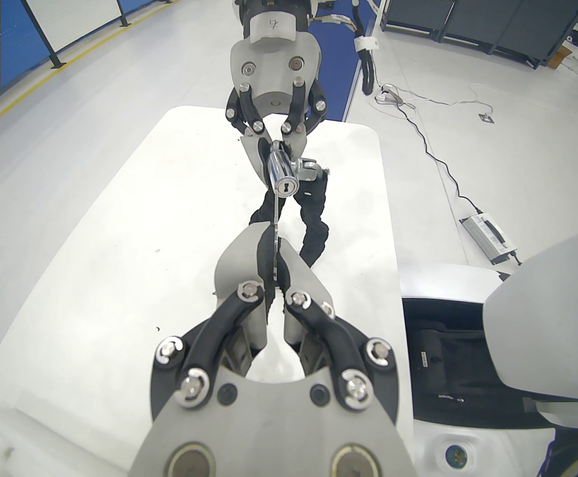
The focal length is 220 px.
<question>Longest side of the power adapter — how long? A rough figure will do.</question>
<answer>About 0.27 m, I think.</answer>
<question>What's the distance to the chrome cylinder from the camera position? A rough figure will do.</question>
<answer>Its depth is about 0.15 m.</answer>
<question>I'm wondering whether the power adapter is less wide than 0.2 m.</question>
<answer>Yes.</answer>
